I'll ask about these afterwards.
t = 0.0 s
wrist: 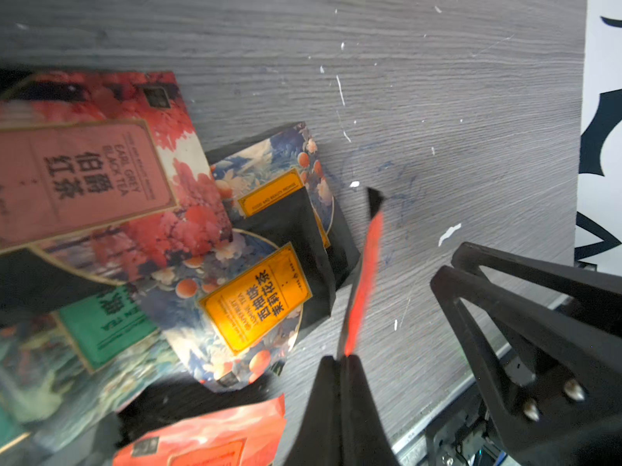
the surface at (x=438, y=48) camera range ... 19.0cm
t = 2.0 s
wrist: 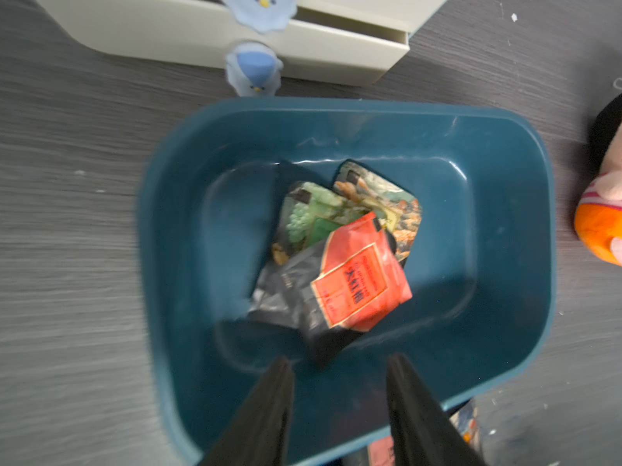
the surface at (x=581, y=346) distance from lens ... 28.5cm
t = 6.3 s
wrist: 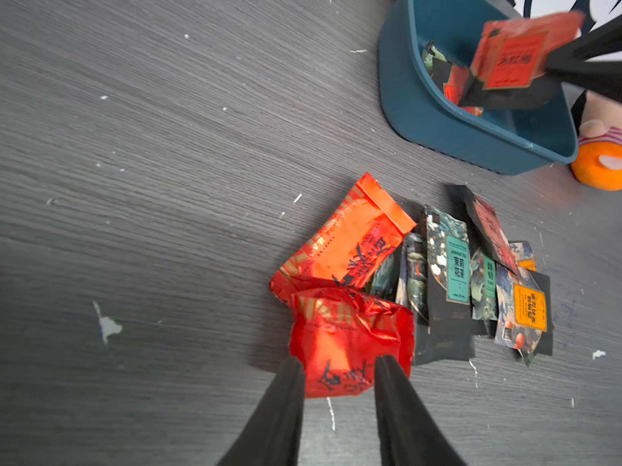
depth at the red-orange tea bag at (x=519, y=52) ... 20.1cm
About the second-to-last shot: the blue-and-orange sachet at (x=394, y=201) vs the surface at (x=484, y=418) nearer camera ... The blue-and-orange sachet at (x=394, y=201)
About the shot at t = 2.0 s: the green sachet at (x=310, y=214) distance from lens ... 16.6cm
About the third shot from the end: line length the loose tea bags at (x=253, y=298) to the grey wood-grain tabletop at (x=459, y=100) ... 21.9cm
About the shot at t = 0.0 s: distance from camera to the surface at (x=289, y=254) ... 13.8cm
